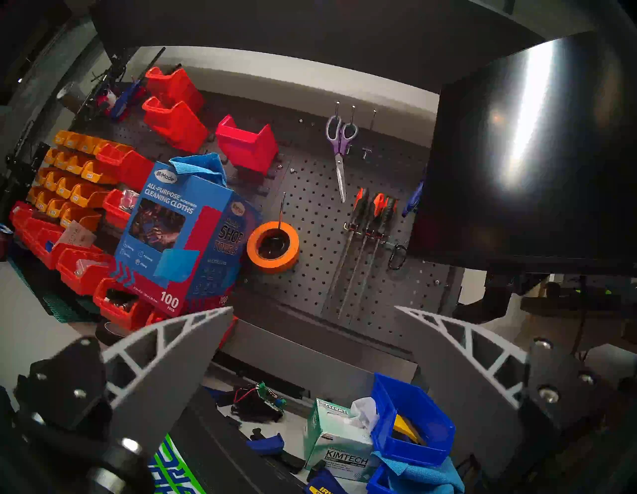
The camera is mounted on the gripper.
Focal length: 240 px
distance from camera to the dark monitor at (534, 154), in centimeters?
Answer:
Looks like 24.4 cm.
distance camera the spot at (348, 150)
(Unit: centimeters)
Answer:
It's about 61.9 cm away.
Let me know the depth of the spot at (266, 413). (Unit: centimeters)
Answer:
I'd say 43.5 cm.
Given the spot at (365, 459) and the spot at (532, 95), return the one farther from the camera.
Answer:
The spot at (365, 459) is the farther one.
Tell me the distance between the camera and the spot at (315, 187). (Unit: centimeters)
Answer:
That's 61.0 cm.
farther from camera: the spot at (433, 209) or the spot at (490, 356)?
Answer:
I'd go with the spot at (433, 209).
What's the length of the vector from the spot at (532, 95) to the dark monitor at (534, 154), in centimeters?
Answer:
Roughly 10.1 cm.
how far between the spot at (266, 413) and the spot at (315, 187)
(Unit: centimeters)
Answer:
I get 51.3 cm.
